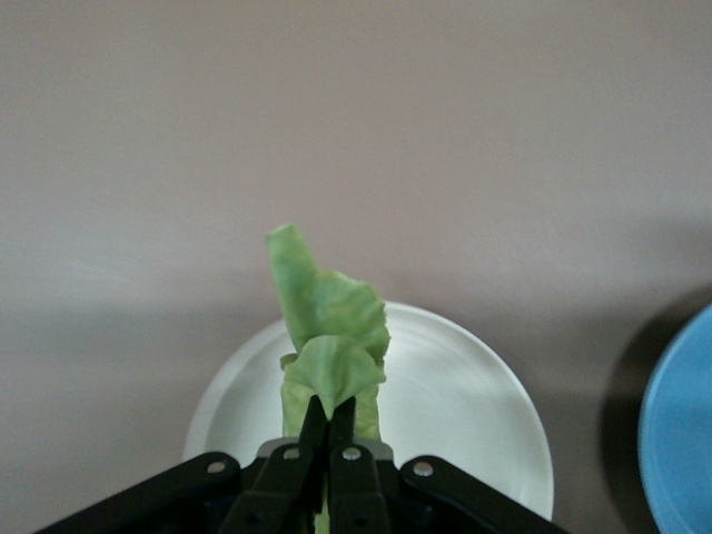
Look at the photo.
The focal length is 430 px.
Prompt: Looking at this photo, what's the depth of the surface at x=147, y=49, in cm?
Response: 27

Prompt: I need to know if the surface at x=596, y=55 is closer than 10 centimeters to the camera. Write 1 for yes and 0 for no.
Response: 0

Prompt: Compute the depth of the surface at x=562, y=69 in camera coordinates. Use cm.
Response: 26

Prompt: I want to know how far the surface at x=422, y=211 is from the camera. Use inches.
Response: 10

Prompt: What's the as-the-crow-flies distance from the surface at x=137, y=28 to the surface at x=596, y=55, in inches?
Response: 11

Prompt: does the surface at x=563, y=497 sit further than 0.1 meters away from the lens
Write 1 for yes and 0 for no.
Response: 1

